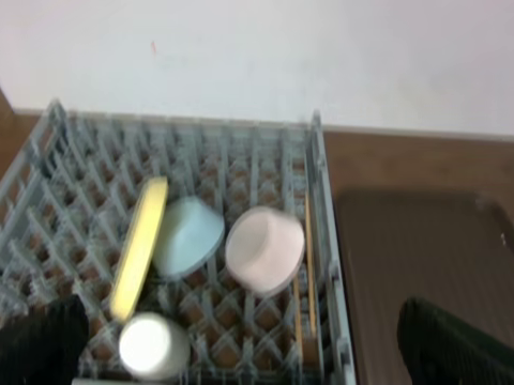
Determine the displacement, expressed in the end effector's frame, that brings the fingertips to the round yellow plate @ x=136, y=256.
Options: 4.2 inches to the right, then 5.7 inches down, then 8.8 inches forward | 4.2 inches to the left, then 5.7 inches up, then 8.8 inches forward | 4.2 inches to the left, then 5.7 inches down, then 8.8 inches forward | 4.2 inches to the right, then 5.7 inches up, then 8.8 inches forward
4.2 inches to the left, then 5.7 inches down, then 8.8 inches forward
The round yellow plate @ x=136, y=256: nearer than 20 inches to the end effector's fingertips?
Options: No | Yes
Yes
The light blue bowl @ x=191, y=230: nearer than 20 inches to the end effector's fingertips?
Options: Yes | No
Yes
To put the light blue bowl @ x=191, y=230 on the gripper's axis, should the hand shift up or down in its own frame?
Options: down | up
down
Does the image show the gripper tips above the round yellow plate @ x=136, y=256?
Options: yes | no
no
